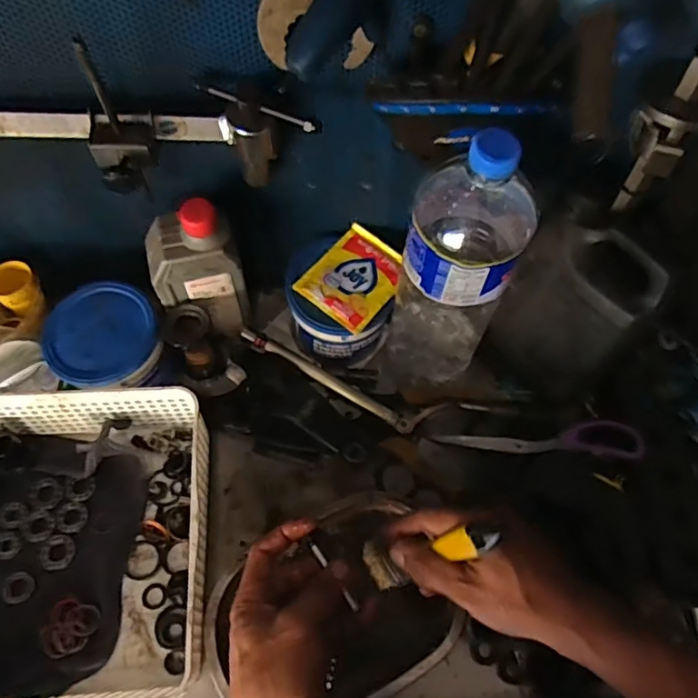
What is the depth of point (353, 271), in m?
0.560
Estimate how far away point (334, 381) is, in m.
0.583
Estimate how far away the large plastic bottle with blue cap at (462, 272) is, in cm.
50.1
